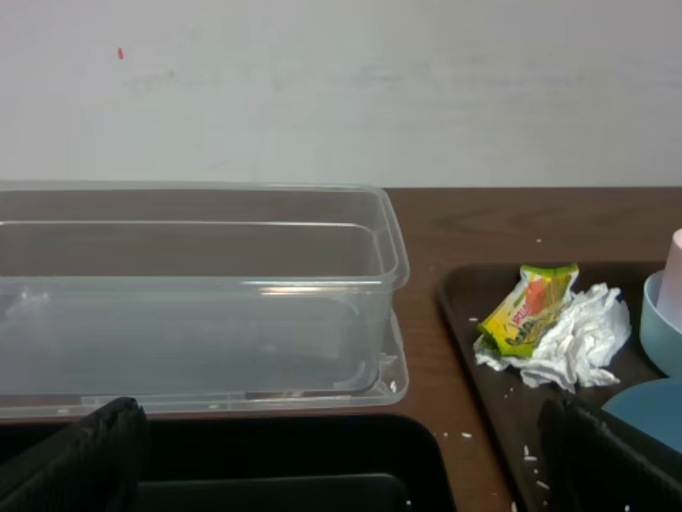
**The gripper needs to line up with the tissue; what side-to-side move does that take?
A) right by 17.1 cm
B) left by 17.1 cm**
A) right by 17.1 cm

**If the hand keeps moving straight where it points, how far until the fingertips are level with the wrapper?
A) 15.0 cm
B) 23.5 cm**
B) 23.5 cm

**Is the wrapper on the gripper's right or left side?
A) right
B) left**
A) right

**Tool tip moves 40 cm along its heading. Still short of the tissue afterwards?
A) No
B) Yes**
A) No

